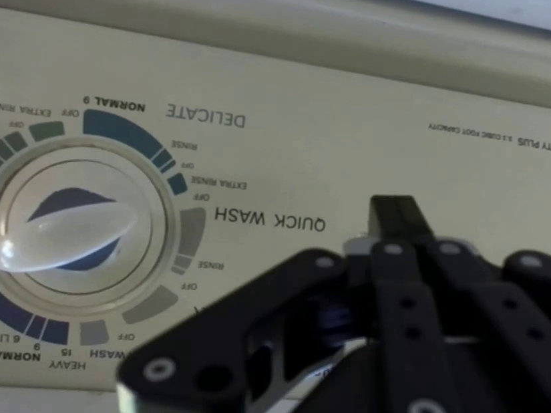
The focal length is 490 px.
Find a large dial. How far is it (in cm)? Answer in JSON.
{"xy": [77, 226], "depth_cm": 16.5}
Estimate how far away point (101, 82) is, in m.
0.196
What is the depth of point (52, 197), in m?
0.185
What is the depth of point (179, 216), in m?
0.200
